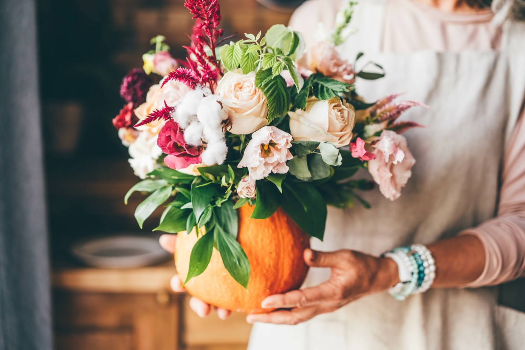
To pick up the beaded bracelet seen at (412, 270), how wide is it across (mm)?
69 mm

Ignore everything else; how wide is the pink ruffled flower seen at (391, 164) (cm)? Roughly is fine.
5 cm

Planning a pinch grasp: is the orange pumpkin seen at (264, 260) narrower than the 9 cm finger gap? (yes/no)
No

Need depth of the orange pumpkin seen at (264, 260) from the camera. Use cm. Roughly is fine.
69 cm

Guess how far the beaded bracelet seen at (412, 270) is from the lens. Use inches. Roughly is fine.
31 in

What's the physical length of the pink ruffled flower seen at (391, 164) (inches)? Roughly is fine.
3 in

